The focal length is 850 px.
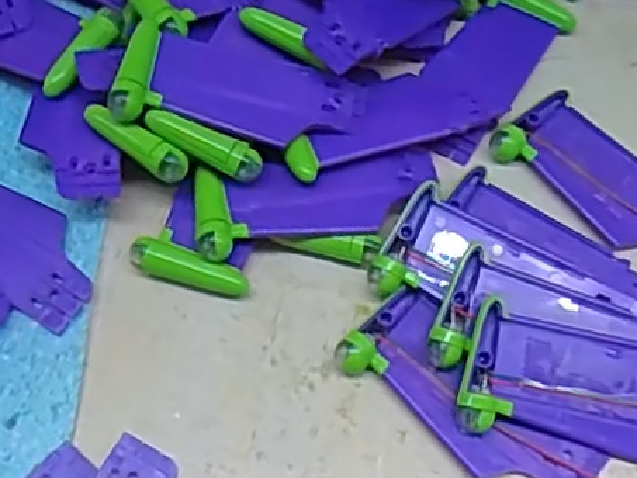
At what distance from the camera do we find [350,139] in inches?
12.54

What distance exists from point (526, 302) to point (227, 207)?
4.35 inches

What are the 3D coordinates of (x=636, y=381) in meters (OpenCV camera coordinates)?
(0.107, 0.048, 0.282)

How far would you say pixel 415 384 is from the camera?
28.8 centimetres

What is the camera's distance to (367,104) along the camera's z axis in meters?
0.327

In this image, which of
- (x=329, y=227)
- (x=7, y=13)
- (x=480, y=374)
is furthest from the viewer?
(x=7, y=13)

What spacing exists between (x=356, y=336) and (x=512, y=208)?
0.079m

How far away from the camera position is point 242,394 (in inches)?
11.47

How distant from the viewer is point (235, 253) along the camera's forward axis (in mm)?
308

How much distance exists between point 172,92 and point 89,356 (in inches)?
3.88

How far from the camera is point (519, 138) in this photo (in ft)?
1.075

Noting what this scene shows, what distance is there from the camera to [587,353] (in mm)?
283

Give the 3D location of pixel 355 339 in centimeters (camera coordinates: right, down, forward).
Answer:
(1.3, 3.4, 29.0)

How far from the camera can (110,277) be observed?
0.310m

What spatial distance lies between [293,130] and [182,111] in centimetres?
4.1

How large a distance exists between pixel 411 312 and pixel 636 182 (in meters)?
0.106

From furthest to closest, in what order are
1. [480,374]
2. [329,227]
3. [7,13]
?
[7,13] > [329,227] > [480,374]

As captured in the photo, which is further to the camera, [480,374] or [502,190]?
[502,190]

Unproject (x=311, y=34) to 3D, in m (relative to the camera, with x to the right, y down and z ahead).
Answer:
(-0.003, -0.077, 0.320)

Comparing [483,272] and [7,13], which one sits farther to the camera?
[7,13]

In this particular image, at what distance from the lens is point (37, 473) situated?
0.275m

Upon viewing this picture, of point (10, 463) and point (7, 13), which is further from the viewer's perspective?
point (7, 13)

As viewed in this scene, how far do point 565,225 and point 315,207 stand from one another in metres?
0.094
